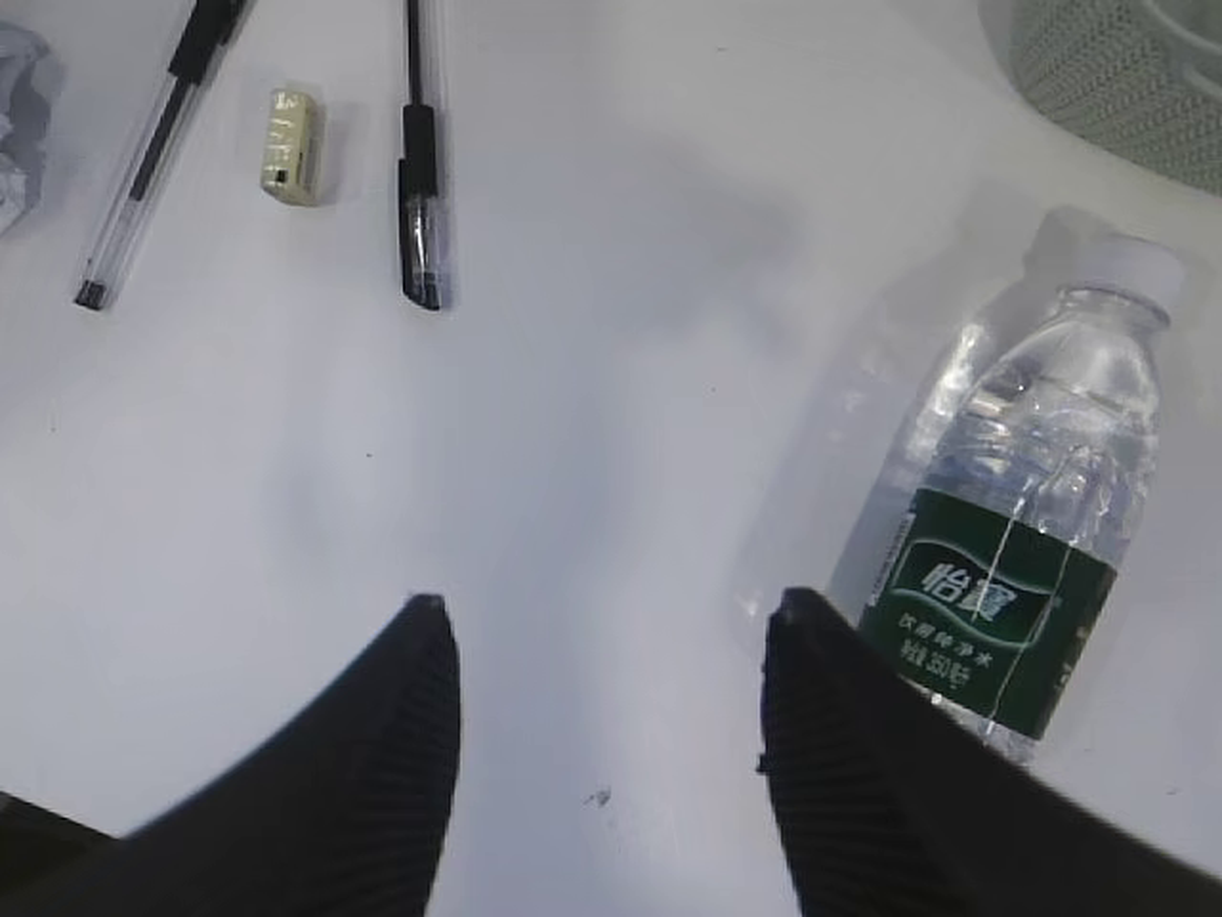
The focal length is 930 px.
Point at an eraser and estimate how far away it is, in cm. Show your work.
Position in the image: (293, 144)
Edges: (287, 203), (298, 89)
Size in pixels = √((298 − 287)² + (203 − 89)²) = 115 px
Real size ≈ 3.6 cm
Depth = focal length × real size ÷ size in pixels = 930 × 3.6 ÷ 115 = 29.1 cm
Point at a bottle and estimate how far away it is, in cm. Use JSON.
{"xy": [1012, 554], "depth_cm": 26.2}
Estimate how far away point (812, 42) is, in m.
0.323
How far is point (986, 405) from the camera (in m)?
0.287
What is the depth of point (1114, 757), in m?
0.318
